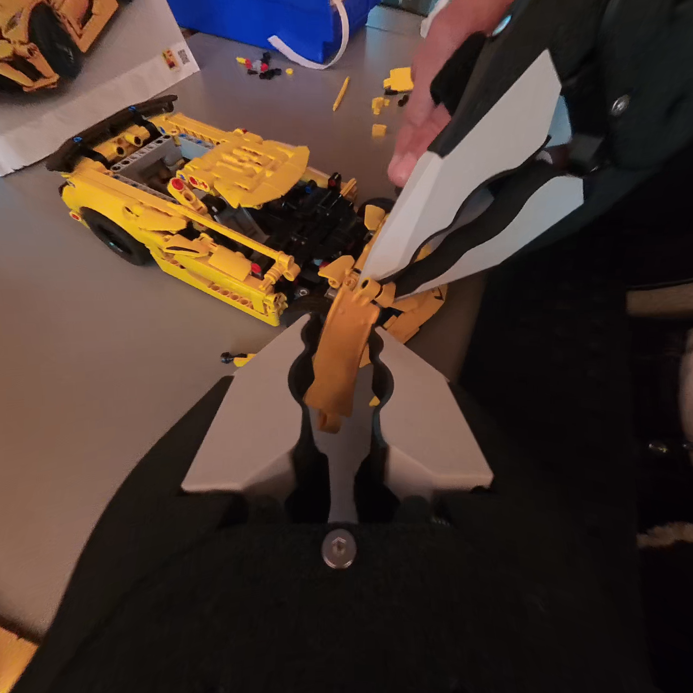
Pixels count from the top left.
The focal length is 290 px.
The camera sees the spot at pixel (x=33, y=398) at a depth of 17 centimetres.
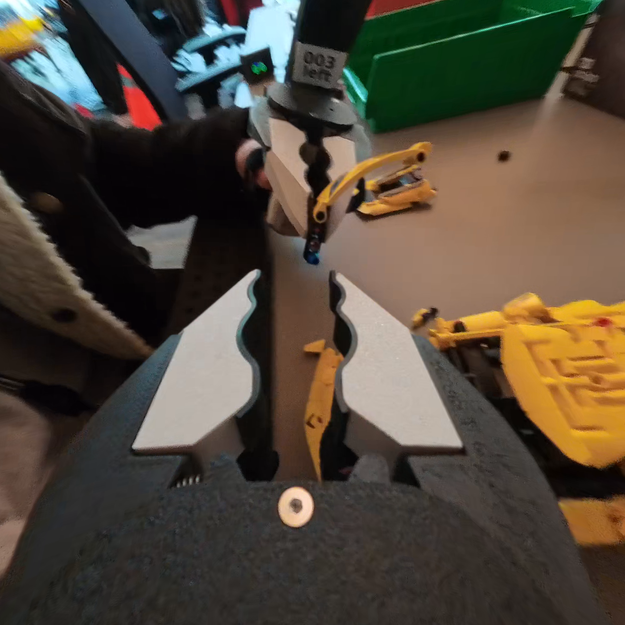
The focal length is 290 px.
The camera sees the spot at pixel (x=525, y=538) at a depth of 5 centimetres.
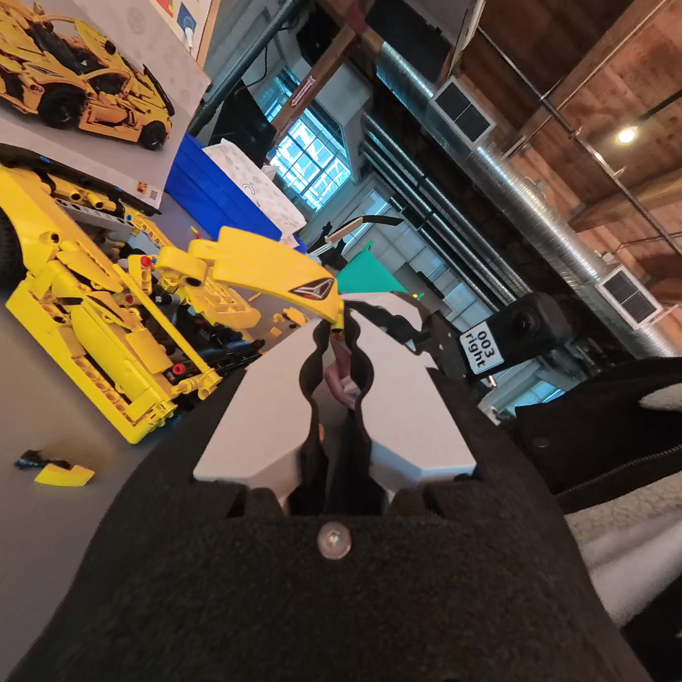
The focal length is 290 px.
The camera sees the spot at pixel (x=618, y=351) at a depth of 449 centimetres.
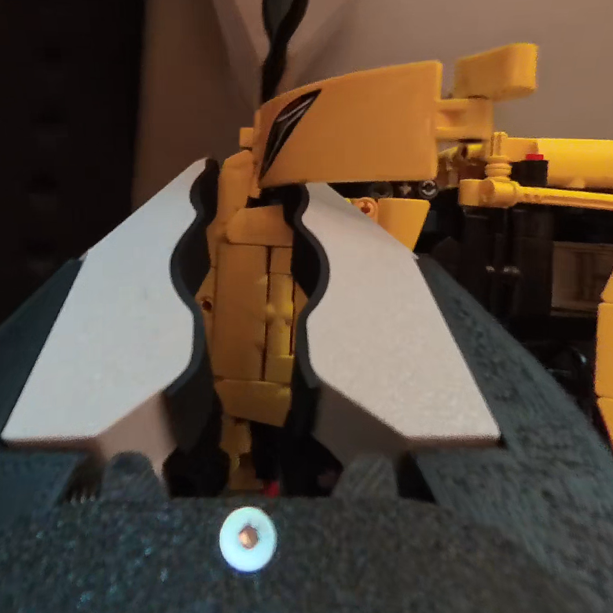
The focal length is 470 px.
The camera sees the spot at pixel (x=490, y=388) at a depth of 8 centimetres.
